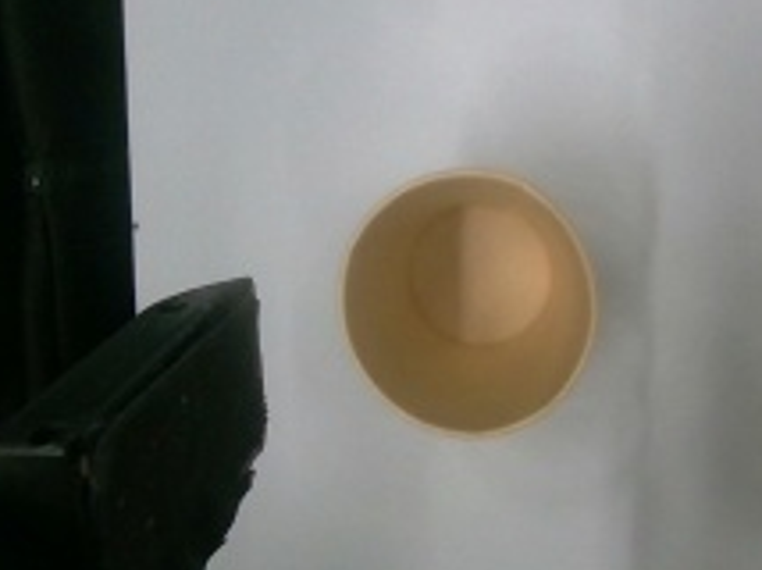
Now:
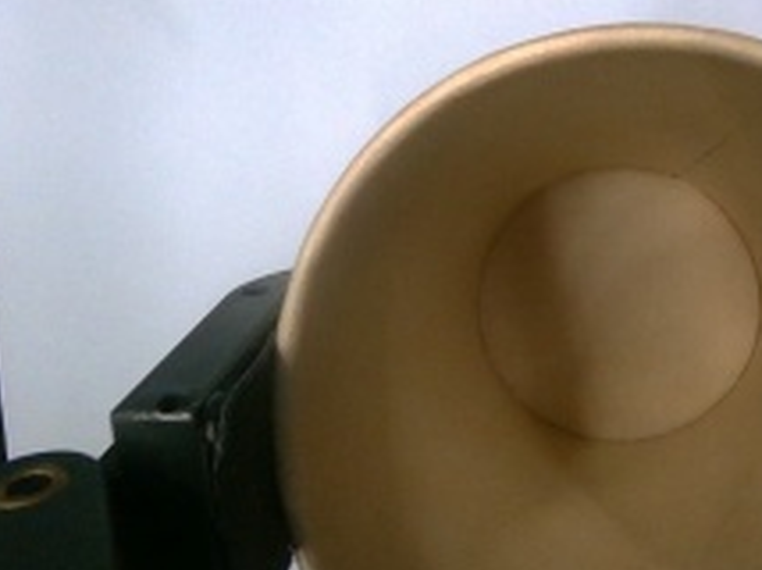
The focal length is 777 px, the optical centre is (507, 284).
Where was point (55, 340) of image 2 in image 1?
hidden
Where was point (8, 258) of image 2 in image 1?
[163, 255]
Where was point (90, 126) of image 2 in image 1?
[279, 99]
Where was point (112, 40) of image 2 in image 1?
out of view
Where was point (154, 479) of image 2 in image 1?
on the gripper
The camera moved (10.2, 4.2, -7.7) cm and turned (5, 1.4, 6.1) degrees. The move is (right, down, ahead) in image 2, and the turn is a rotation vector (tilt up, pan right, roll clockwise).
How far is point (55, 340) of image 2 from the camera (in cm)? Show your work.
Same point in image 1: hidden, so can't triangulate
Depth by eye ≈ 37.2 cm
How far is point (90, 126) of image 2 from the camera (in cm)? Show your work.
Same point in image 1: (279, 99)
Lens distortion: small
With the camera's turn undone = (279, 99) rotated by (-5, -1.4, -6.1) degrees = (247, 194)
Parallax in x = 247 - 90 = 157 px
Pixels from centre = 247 - 507 = -260 px
Depth = (focal length × move right - pixels from centre × move ahead) / parallax = (777 × 10.2 - (-260) × (-7.7)) / 157 = (7925.4 - 2002) / 157 = 5923.4 / 157 = 37.7 cm
